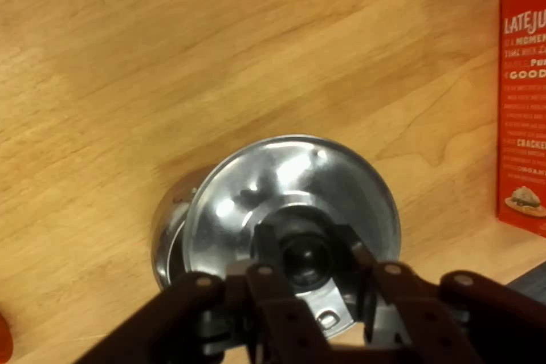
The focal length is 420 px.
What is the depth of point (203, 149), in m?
0.313
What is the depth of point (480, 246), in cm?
38.9
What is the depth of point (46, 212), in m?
0.300
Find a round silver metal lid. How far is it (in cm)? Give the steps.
Pixel: (292, 170)
Edge pixels: (187, 212), (389, 192)
Span in pixels = √((389 − 187)² + (212 − 192)²) = 203 px
Real span ≈ 8.6 cm
Distance = focal length × real span / span in pixels = 420 × 8.6 / 203 = 17.8 cm
